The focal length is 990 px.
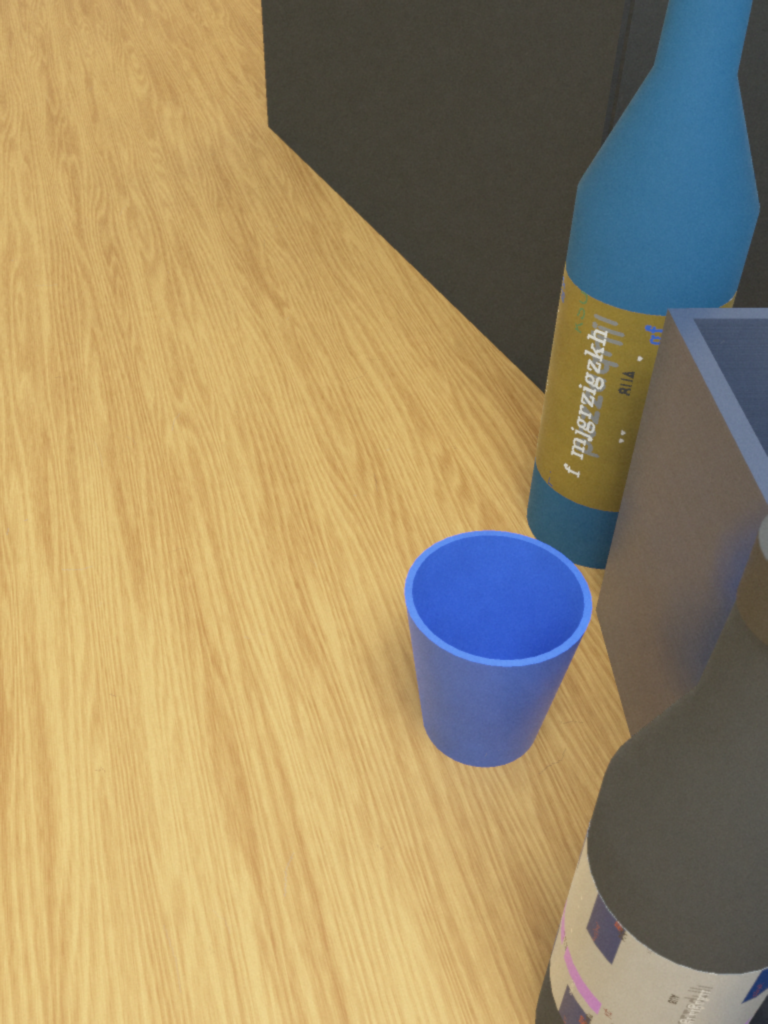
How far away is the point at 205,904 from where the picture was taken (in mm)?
374

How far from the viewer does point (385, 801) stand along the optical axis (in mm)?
409

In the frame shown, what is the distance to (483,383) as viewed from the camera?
64.2cm

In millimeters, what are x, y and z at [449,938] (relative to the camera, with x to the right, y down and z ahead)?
(24, 158, 366)

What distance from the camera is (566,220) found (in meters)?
0.561

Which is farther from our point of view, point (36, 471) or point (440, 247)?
point (440, 247)

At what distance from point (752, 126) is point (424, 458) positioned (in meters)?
0.259

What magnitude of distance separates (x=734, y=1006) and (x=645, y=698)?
0.165 m

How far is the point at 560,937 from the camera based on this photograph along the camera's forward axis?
11.91 inches

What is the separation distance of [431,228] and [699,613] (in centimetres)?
44.2

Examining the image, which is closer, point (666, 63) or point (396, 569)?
point (666, 63)

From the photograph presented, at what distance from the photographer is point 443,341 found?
2.229 feet

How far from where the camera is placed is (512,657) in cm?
44.5

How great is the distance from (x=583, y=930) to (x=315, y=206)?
26.95 inches

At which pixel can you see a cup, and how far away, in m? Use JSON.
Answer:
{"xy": [498, 620], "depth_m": 0.438}

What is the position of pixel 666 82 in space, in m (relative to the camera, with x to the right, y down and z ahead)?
(0.109, -0.165, 0.380)

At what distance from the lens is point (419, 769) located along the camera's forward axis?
42.1 centimetres

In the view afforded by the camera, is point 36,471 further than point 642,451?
Yes
